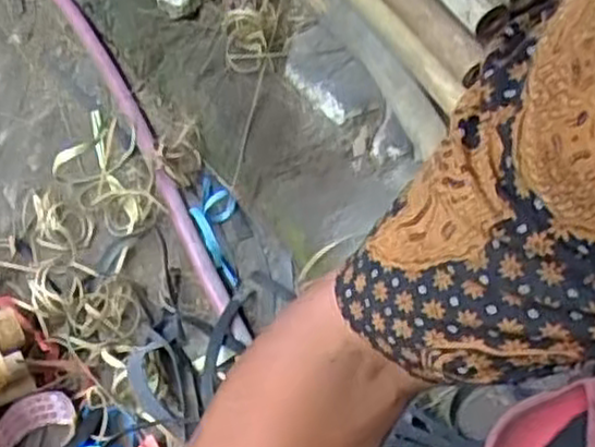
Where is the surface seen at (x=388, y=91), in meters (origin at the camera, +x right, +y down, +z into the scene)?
(0.080, -0.118, 0.783)

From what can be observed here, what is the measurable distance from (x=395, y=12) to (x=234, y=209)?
237 millimetres

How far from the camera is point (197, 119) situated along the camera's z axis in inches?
34.77

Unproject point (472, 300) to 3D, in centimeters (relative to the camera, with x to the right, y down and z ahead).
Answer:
(6.5, 3.0, 31.7)

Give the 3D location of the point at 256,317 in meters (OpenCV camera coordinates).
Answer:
(-0.040, 0.091, 0.781)

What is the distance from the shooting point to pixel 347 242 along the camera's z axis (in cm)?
76.3

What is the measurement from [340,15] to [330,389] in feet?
1.795

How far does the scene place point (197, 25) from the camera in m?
0.971

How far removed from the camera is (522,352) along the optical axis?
0.313 meters

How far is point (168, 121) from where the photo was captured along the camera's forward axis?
917mm

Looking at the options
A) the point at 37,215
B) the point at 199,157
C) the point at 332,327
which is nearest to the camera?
the point at 332,327

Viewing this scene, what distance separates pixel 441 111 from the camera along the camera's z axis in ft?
2.519

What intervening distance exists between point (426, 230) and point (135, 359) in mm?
420

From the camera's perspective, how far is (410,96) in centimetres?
74.8

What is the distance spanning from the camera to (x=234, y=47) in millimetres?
920

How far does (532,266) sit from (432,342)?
62 millimetres

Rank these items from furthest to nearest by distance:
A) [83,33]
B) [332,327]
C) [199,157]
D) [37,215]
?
[83,33]
[199,157]
[37,215]
[332,327]

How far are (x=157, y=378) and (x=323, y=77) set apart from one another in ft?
1.195

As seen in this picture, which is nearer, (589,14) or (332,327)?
(589,14)

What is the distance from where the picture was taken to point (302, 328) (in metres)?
0.393

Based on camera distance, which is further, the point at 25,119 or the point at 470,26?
the point at 25,119

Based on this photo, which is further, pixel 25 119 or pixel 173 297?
pixel 25 119

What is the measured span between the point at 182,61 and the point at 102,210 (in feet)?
0.676
